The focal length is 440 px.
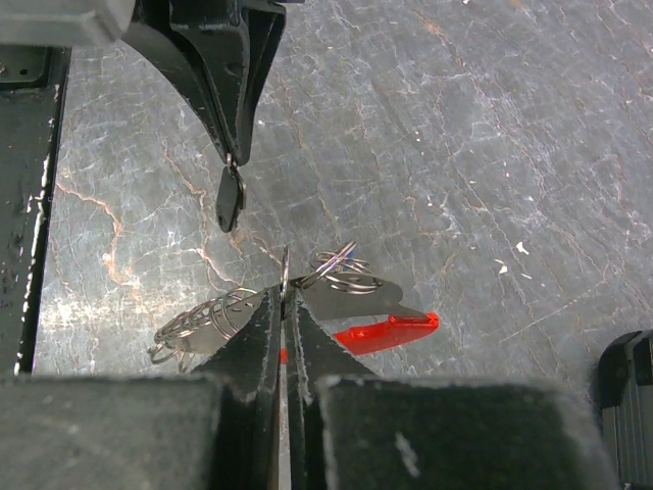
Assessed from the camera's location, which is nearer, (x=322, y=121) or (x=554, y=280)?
(x=554, y=280)

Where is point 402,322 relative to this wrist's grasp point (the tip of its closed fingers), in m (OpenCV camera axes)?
(0.044, 0.013, 0.030)

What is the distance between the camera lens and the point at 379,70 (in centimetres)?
40.1

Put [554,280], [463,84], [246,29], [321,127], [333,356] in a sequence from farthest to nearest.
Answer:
[463,84]
[321,127]
[554,280]
[246,29]
[333,356]

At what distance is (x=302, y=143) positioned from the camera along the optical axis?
0.359 m

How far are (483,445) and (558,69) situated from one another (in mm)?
480

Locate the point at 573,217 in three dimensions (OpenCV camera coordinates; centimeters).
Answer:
(19.5, -2.1, 36.5)

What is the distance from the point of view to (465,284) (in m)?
0.329

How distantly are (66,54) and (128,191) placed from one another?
152 mm

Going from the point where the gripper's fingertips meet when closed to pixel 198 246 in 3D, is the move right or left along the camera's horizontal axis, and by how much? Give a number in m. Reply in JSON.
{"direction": "left", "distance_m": 0.078}

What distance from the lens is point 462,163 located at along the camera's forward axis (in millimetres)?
372

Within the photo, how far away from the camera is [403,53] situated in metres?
0.412

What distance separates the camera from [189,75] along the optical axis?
0.572 ft

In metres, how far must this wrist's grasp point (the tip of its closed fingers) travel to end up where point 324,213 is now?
0.192

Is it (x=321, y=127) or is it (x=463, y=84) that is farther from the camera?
(x=463, y=84)

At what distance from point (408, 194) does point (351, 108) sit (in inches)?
3.62

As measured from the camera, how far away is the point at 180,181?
0.330m

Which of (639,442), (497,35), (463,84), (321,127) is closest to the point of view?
(639,442)

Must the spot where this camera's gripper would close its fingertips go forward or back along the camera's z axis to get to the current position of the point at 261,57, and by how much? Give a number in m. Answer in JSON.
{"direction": "forward", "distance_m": 0.067}

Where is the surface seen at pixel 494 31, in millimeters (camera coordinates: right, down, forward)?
(161, -207, 439)

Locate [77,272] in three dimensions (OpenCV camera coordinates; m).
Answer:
(-0.174, 0.019, 0.292)

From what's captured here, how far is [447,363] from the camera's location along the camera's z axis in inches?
11.97

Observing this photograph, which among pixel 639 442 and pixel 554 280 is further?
pixel 554 280

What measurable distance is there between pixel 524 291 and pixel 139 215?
0.288m

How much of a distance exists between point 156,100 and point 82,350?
0.208m

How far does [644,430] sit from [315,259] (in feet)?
0.697

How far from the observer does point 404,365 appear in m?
0.300
